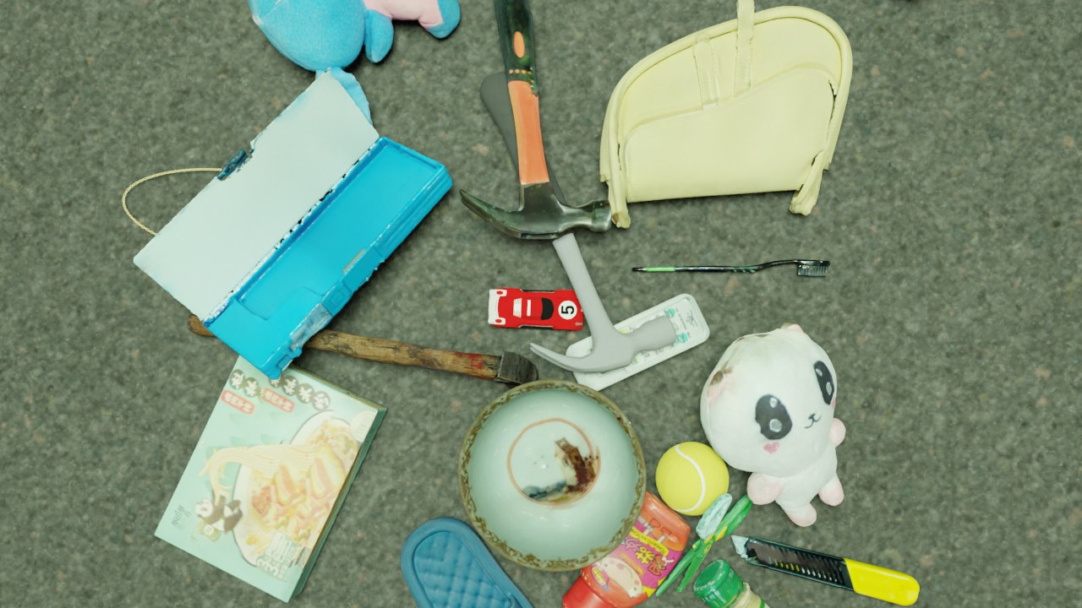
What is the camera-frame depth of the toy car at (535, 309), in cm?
73.9
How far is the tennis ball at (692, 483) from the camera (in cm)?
70.4
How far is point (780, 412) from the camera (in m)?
0.639
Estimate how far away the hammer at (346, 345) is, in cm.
71.1
